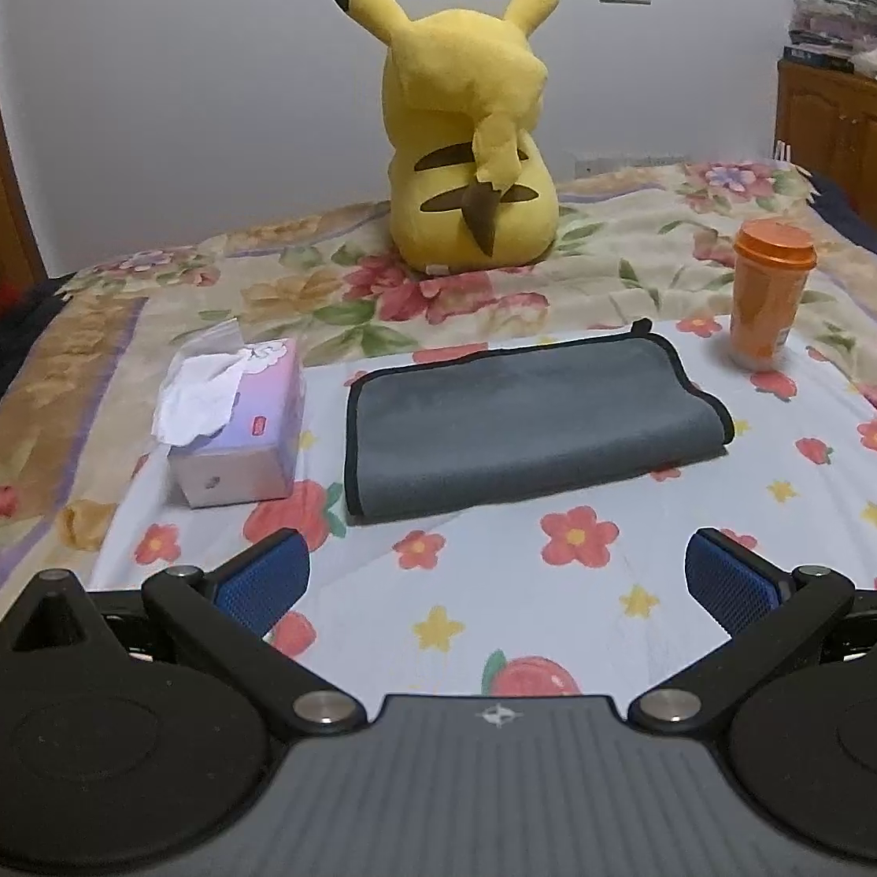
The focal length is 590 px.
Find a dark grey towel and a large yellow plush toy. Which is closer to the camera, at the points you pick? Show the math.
Dark grey towel: pixel (489, 427), depth ~ 47.7 cm
Large yellow plush toy: pixel (463, 75), depth ~ 63.6 cm
Comparison: 47.7 < 63.6
Closer to the camera: dark grey towel
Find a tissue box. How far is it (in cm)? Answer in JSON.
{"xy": [244, 463], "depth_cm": 41.1}
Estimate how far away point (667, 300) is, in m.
0.711
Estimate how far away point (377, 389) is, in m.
0.537
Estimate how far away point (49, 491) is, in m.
0.446
